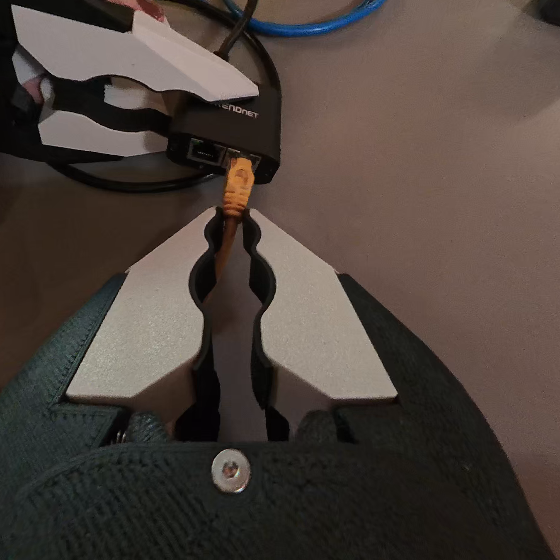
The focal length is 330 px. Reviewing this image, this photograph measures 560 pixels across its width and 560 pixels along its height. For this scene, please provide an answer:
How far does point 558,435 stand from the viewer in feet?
0.587

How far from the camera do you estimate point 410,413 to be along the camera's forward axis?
69 millimetres

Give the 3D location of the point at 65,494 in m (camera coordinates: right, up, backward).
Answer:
(-0.031, -0.030, -0.048)

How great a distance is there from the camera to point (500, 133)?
0.228 meters

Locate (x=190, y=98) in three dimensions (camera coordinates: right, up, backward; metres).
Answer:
(-0.042, 0.085, -0.142)

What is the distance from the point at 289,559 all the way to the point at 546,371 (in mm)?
187

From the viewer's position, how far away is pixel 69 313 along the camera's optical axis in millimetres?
150

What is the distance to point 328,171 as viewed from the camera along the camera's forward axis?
197mm

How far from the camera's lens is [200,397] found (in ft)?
0.497

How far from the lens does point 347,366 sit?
0.075m

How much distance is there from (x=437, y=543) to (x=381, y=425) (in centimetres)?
1.8

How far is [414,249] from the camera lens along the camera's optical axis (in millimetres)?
193

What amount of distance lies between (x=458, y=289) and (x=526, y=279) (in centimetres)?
4.0

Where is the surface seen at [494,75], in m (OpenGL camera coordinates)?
(0.149, 0.147, -0.243)

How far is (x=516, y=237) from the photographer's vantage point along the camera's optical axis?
20.6cm
